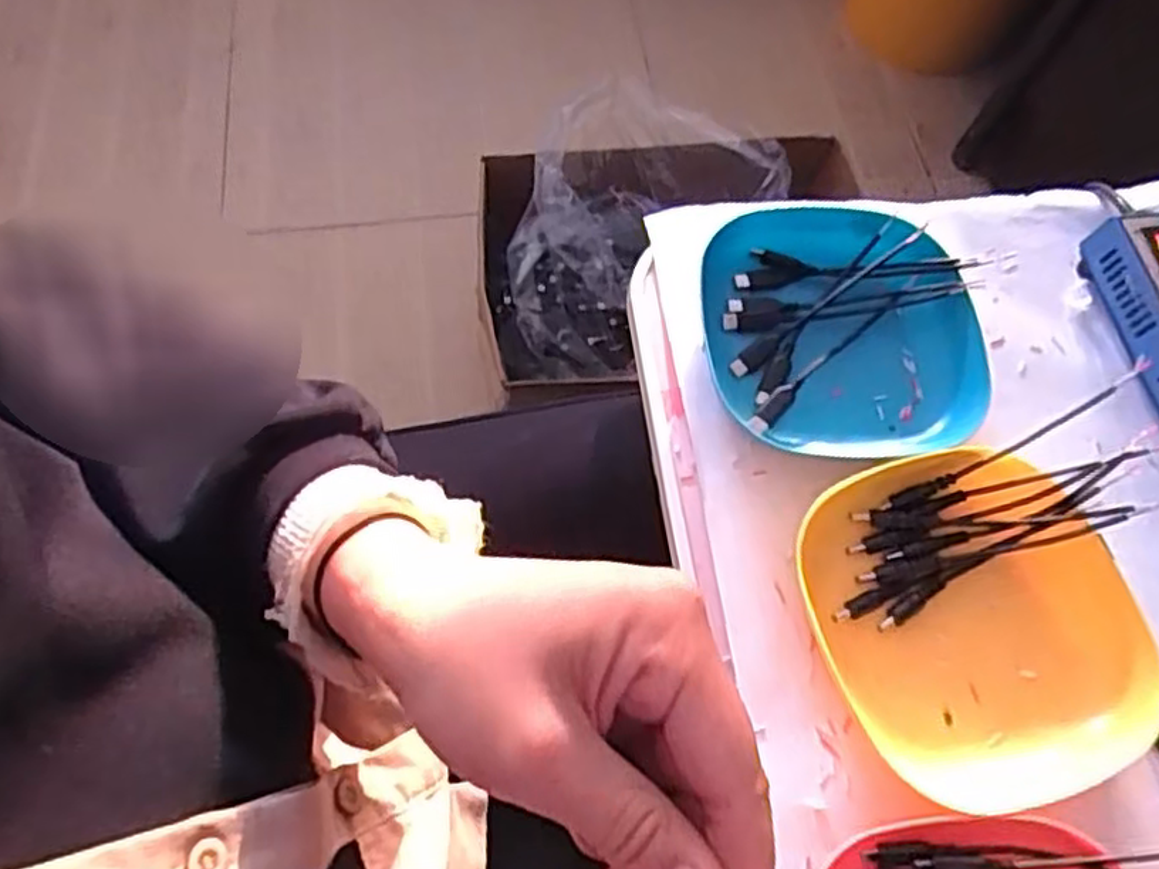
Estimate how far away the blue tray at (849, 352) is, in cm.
45.2
